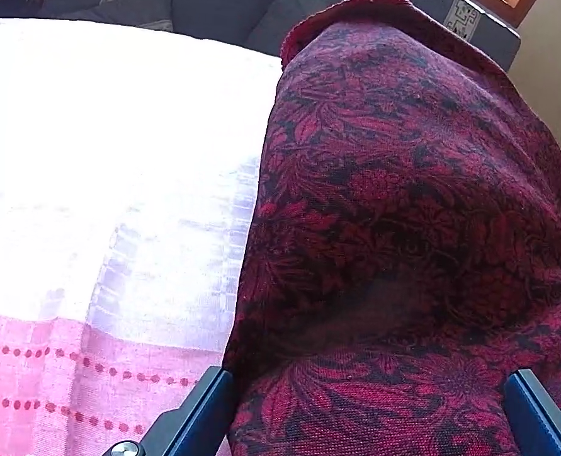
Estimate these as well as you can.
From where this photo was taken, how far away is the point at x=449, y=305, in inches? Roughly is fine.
5 in
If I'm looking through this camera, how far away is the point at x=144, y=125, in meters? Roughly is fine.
0.24 m
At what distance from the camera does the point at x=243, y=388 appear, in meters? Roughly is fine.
0.11 m
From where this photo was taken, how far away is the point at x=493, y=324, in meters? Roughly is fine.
0.12 m
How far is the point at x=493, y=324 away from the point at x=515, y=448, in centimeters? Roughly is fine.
5 cm
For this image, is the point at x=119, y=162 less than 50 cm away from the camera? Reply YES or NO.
YES
